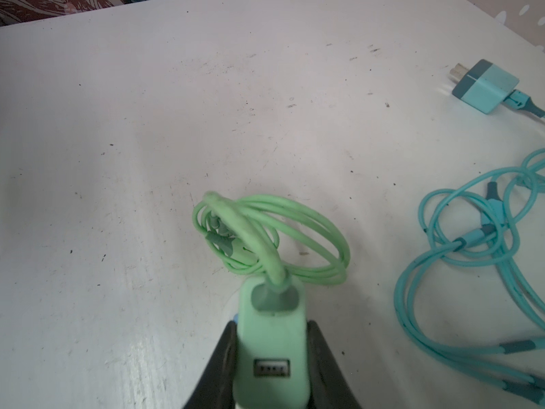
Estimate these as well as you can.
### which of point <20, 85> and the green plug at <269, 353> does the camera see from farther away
Point <20, 85> is the farther one.

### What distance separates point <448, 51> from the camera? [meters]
It's roughly 0.305 meters from the lens.

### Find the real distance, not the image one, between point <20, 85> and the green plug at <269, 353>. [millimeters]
Roughly 395 millimeters in a straight line.

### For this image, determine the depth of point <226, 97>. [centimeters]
26.2 centimeters.

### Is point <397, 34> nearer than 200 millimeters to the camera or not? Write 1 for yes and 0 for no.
0

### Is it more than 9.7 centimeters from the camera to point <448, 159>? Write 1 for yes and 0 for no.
1

